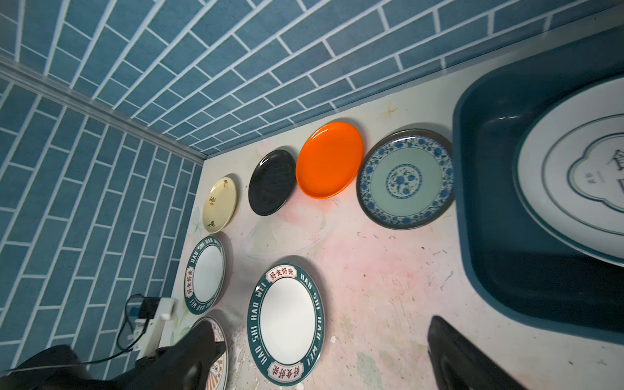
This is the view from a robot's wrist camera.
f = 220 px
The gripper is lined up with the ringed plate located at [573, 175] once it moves 0.27 meters to the right and 0.01 meters up.
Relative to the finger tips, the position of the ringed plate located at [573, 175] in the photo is higher.
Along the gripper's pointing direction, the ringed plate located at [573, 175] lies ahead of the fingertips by 0.15 meters.
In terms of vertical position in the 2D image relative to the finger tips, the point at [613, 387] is further down.
